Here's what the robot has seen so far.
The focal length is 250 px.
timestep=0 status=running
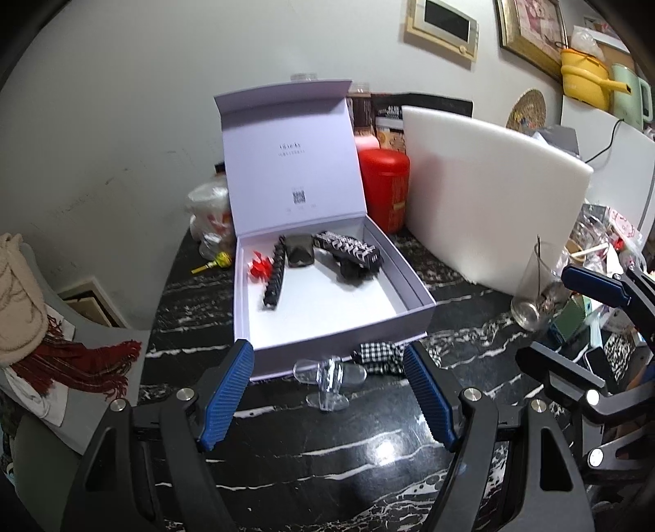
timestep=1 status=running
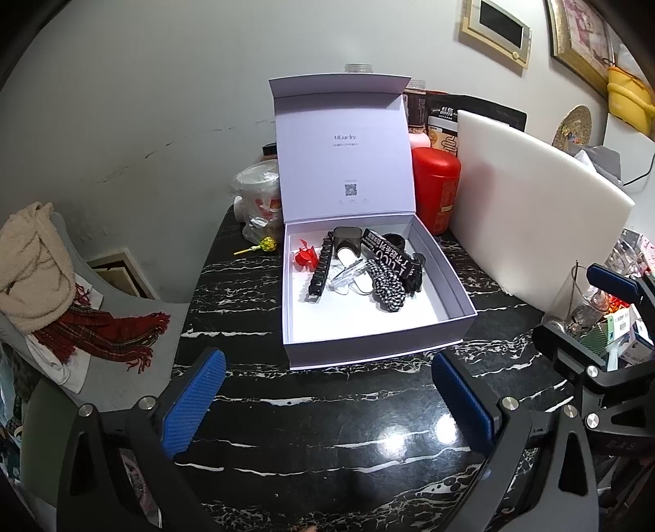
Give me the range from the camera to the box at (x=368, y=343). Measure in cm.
26.1 centimetres.
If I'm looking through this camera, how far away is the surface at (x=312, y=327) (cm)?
32.5 centimetres.
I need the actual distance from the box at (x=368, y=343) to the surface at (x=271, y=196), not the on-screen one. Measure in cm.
27.8 centimetres.
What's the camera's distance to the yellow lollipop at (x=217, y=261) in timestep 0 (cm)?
41.3 centimetres.
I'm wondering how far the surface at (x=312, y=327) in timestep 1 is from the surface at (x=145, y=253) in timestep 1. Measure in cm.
71.5 centimetres.
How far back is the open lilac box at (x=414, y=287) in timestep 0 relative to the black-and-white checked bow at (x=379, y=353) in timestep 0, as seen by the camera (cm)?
5.2 centimetres.
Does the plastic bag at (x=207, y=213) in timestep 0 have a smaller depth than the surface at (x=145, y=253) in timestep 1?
Yes.
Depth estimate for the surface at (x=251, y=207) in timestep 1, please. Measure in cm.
40.3 centimetres.
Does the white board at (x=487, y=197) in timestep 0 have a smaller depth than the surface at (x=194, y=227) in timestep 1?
Yes.
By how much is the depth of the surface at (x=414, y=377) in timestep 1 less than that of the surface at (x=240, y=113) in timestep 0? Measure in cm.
8.1 centimetres.
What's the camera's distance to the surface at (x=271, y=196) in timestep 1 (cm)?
39.2 centimetres.
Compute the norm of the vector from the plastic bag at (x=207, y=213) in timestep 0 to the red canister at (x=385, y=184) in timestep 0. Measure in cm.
30.5 centimetres.
